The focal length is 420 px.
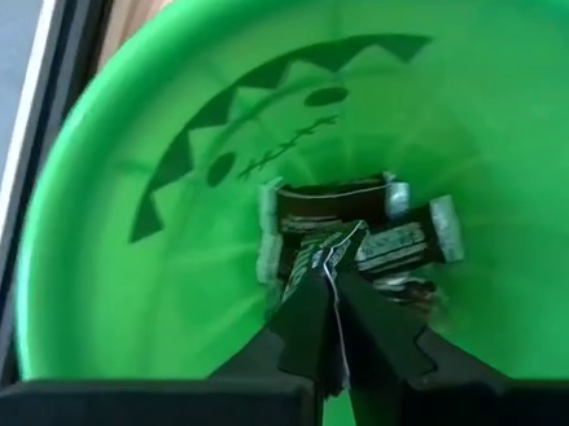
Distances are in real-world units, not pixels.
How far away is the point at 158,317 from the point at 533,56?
0.13 meters

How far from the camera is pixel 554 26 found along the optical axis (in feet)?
0.28

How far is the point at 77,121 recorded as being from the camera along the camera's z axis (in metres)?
0.10

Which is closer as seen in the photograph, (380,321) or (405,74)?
(380,321)

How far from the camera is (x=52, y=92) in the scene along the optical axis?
0.748 feet

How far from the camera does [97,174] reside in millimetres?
104

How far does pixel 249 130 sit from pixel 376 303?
0.272ft

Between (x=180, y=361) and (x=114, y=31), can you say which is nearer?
(x=180, y=361)

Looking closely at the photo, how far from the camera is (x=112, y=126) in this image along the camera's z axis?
99mm

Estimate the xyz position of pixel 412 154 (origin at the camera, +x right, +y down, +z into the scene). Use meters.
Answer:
(0.056, -0.026, 0.183)

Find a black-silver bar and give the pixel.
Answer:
(310, 255)

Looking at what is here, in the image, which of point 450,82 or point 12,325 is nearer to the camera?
point 450,82

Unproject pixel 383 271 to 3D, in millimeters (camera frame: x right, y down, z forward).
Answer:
(46, 27, 197)

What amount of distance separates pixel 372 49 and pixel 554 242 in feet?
0.28

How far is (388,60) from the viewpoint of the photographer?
0.12m

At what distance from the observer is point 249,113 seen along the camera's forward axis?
136 millimetres

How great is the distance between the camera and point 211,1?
0.297 feet

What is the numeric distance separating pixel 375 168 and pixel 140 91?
0.429 ft
